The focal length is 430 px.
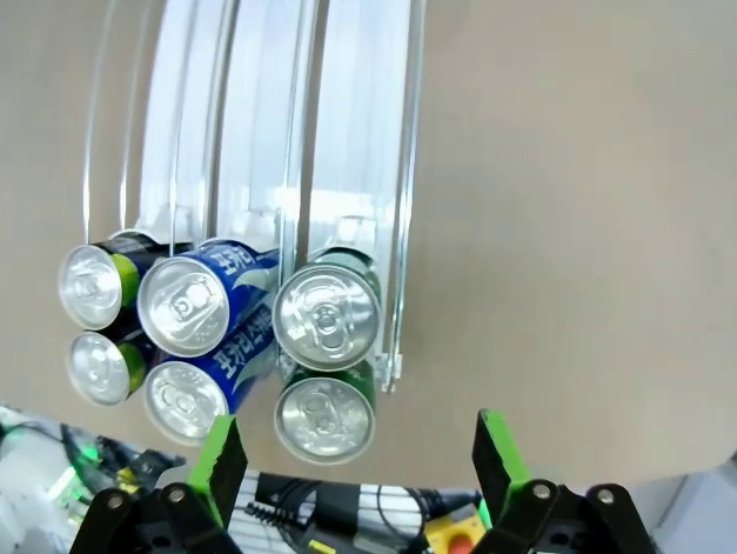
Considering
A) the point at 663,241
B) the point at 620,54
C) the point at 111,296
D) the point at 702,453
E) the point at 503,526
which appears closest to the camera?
the point at 503,526

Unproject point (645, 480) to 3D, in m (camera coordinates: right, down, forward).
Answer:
(0.316, 0.230, 0.373)

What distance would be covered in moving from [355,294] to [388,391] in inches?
6.89

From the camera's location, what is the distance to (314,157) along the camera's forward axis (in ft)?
1.035

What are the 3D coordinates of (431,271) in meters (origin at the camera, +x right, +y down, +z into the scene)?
(0.050, -0.005, 0.335)

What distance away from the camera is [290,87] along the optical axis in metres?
0.307

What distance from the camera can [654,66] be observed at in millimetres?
298

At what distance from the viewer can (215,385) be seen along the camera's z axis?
20.4 centimetres

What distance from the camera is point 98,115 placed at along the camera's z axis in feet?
1.037

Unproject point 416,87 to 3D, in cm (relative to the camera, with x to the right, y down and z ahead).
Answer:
(3.7, -14.7, 30.9)

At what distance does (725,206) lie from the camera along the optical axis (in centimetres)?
31.9

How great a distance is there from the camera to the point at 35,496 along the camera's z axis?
0.430 m

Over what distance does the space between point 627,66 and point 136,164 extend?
0.441 meters

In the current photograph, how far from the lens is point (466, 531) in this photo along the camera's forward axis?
1.546ft

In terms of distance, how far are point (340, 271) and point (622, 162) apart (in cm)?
27.9

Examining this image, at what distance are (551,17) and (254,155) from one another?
10.95 inches

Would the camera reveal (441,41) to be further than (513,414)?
No

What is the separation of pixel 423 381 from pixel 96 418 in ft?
1.118

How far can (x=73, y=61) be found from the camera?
1.004 ft

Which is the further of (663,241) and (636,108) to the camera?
(663,241)

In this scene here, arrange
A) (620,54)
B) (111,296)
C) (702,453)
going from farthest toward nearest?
(702,453) > (620,54) > (111,296)

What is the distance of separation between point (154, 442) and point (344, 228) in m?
0.289

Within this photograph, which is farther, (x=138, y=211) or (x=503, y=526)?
(x=138, y=211)
